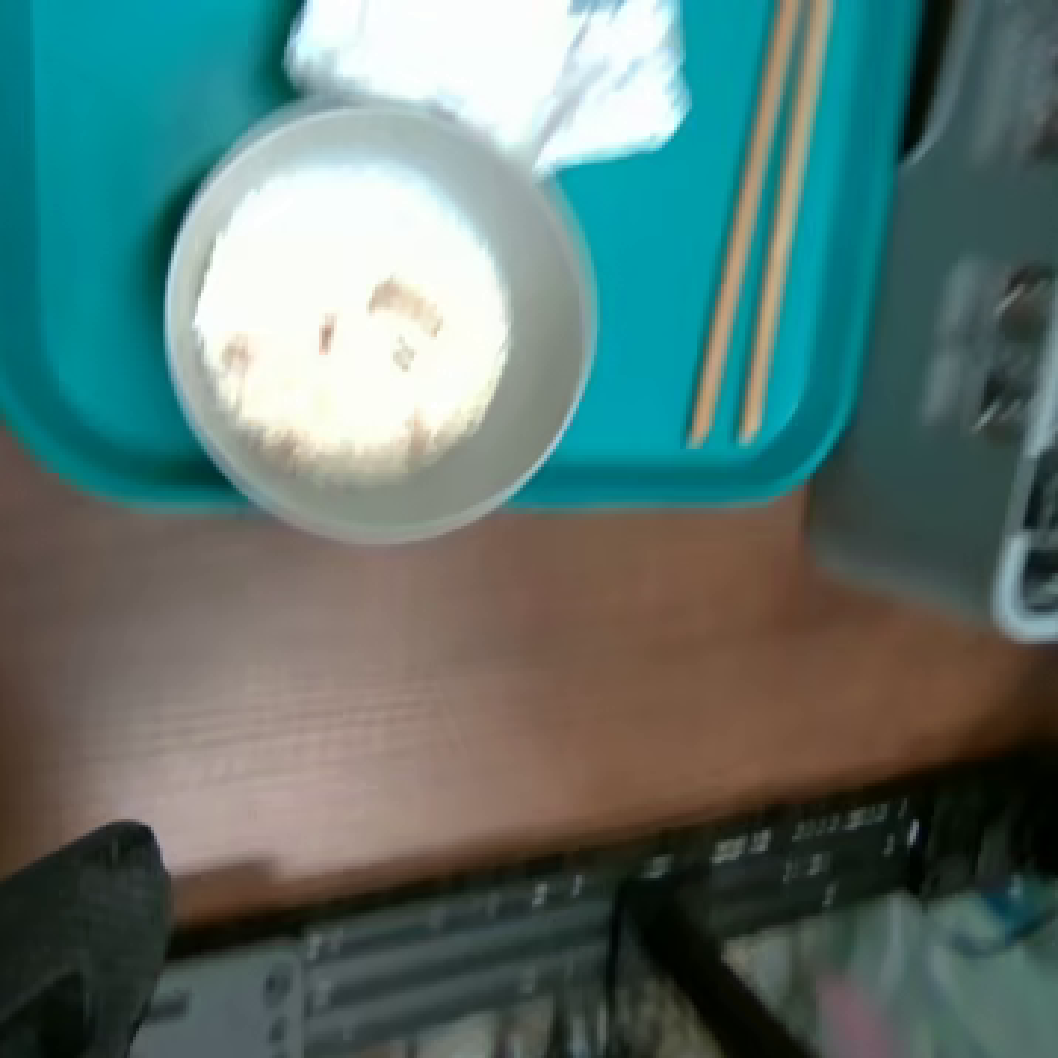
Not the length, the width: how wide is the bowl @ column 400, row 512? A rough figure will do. Roughly 12cm.
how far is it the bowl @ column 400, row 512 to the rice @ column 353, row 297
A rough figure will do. ~7cm
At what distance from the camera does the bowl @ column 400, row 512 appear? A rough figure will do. Estimated at 29cm.
